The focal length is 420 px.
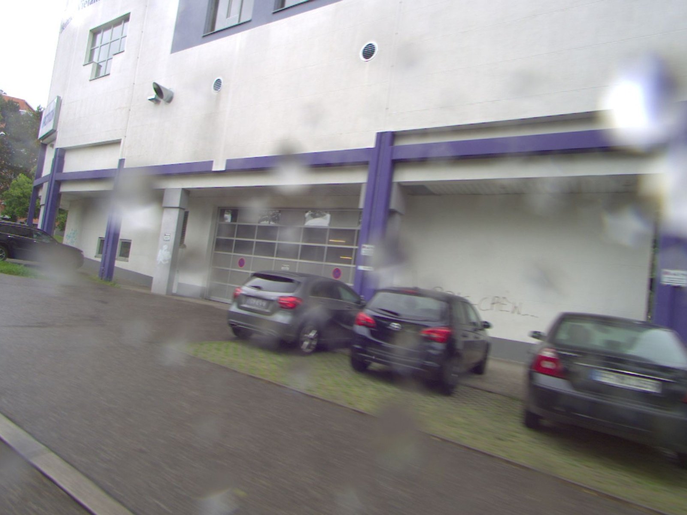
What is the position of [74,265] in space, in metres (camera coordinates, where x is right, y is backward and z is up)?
(-12.84, -19.63, -0.35)

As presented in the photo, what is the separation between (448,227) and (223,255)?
33.9ft

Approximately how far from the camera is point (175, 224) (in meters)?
17.7

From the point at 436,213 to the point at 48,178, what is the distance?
73.9 feet

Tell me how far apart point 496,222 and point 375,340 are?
759 centimetres

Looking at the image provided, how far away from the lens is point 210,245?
19177 millimetres

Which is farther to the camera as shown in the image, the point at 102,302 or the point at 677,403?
the point at 102,302

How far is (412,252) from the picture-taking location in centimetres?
1388

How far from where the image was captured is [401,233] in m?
14.2

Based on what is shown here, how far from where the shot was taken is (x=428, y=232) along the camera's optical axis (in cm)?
1372

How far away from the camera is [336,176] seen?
13616 mm

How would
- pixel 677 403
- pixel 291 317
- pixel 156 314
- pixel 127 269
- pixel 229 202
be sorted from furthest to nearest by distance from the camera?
pixel 127 269
pixel 229 202
pixel 156 314
pixel 291 317
pixel 677 403

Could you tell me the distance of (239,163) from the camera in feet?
50.9

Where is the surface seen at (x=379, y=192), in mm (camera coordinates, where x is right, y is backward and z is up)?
(1021, -12315, 1787)

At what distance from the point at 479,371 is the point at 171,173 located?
14.6m

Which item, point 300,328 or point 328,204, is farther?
point 328,204

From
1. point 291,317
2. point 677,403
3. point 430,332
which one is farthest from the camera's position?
point 291,317

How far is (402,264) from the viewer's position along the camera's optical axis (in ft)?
45.8

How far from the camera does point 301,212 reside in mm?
16952

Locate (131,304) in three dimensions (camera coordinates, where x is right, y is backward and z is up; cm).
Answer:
(-600, -1169, -128)

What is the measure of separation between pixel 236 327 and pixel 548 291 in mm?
8527

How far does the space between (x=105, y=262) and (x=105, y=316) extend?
12409 mm

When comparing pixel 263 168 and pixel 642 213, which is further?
pixel 263 168
